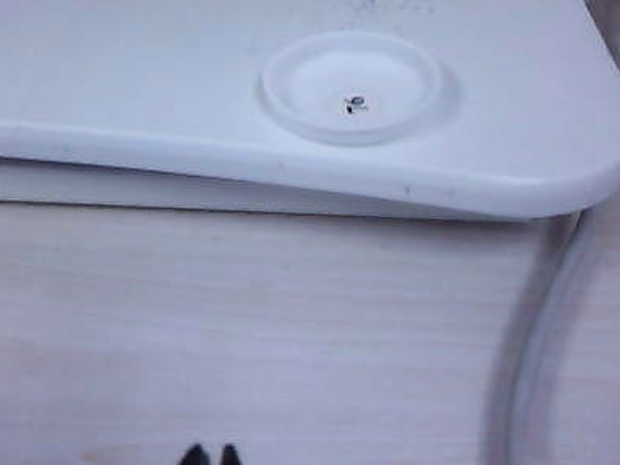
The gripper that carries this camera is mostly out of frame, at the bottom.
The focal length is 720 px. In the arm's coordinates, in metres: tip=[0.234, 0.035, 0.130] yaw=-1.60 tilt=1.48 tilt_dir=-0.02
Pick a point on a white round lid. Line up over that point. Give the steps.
White round lid: at (353, 87)
Going straight down, the gripper lands: below the image
Offset right in the image ≈ 0.030 m
Offset up in the image ≈ 0.195 m
Image right, in the arm's axes = (cos(yaw), sin(yaw)) = (cos(-1.60), sin(-1.60)) = (-0.029, -1.000)
Image up, in the arm's axes = (-sin(yaw), cos(yaw)) = (1.000, -0.029)
Move = offset right × image right + offset up × image up = 0.030 × (-0.029, -1.000) + 0.195 × (1.000, -0.029) = (0.194, -0.036) m
Target = tip + move = (0.234, 0.035) + (0.194, -0.036) = (0.428, -0.001) m
Distance to move = √(0.194² + (-0.036)²) = 0.197 m
Already lined up (within 0.02 m)? 0.197 ≥ 0.02, so no
